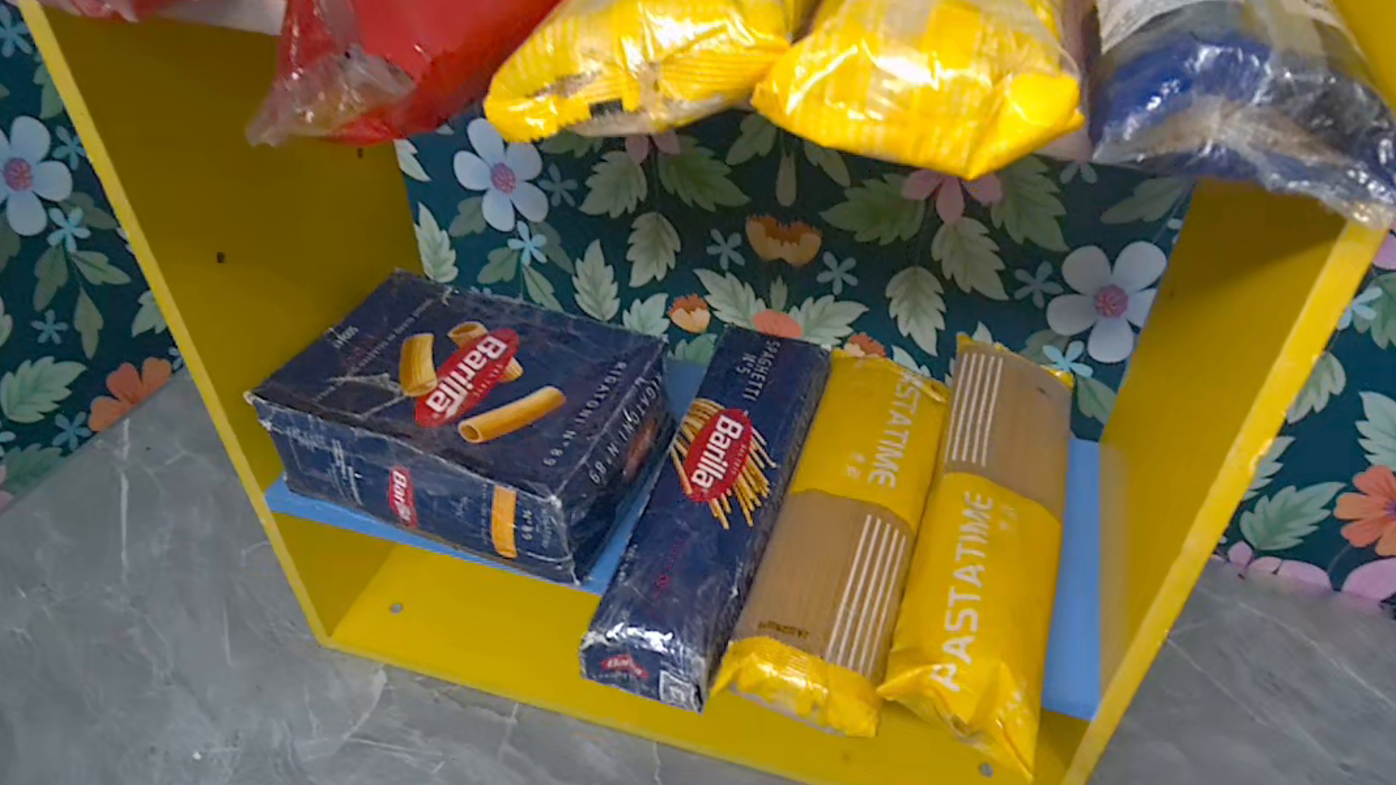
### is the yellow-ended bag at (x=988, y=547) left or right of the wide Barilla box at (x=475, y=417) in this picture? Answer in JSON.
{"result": "right"}

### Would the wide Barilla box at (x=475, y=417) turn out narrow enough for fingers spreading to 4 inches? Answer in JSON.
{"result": false}

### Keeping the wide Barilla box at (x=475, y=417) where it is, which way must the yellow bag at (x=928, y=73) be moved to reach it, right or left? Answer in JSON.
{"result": "left"}

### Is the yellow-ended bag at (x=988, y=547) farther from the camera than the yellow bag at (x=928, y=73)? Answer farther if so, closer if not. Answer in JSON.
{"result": "farther"}

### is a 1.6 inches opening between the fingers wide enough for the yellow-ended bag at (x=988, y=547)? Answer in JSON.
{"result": false}

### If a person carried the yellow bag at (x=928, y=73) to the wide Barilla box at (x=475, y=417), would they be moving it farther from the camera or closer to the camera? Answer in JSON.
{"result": "farther"}

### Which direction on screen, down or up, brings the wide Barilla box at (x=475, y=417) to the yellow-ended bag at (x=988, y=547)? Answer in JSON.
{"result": "down"}

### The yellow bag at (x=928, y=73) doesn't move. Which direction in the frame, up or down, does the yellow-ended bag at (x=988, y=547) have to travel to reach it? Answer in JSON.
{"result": "up"}

